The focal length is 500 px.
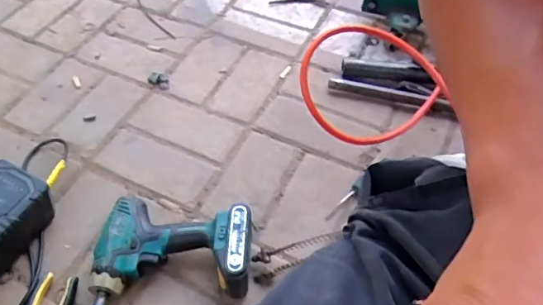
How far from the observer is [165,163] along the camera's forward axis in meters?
0.773

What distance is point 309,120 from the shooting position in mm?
862

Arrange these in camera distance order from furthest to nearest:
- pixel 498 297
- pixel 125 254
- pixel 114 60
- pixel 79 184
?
1. pixel 114 60
2. pixel 79 184
3. pixel 125 254
4. pixel 498 297

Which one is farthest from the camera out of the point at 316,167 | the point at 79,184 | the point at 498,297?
the point at 316,167

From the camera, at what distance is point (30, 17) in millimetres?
982

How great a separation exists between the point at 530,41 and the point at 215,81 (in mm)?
717

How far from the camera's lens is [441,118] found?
89.1 cm

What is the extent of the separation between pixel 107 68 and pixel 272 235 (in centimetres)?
45.1

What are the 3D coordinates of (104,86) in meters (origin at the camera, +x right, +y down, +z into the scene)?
(-0.304, -0.121, 0.870)

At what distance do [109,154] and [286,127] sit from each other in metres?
0.298

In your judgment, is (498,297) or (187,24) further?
(187,24)

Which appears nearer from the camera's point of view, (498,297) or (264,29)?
(498,297)

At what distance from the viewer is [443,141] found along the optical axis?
2.809 ft

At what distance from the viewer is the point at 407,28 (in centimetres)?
97.9

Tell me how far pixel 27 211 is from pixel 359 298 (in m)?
0.511

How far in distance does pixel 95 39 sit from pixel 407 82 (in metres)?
0.590

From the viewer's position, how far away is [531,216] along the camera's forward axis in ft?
0.612

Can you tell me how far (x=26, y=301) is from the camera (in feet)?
1.973

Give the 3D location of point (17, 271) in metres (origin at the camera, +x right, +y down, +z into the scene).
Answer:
(-0.349, 0.164, 0.638)

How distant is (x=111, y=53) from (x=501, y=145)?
839 mm

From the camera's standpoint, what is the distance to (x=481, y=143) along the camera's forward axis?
22.1cm

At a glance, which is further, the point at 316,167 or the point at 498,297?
the point at 316,167

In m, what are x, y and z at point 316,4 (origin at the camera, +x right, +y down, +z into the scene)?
(0.088, -0.307, 1.057)
